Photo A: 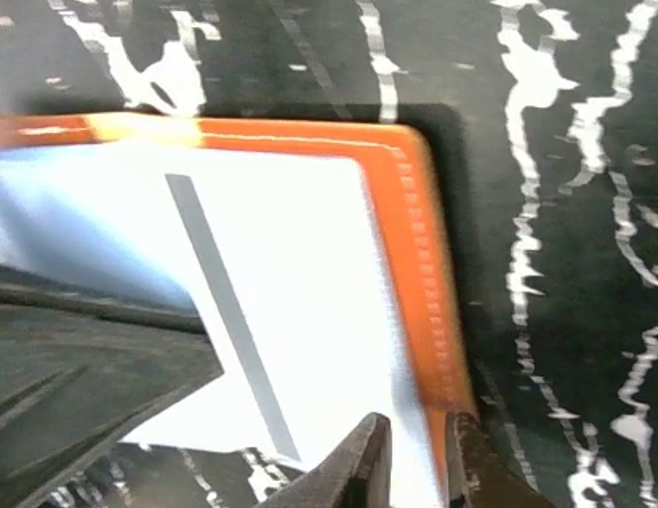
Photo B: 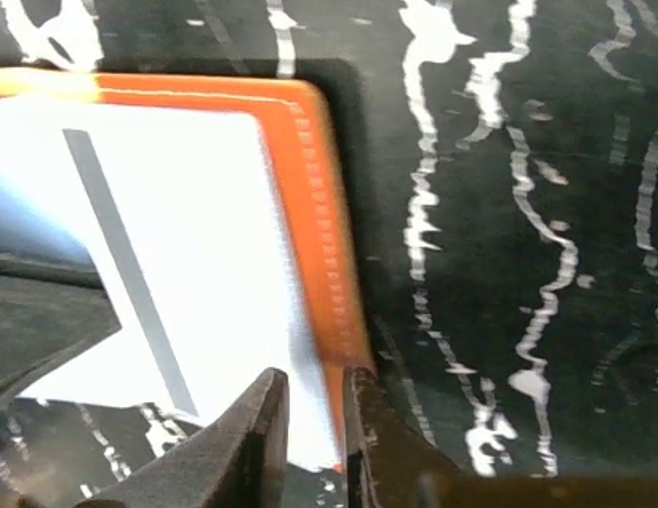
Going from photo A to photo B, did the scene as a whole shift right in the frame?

no

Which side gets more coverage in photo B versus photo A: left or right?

right

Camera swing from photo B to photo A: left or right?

left

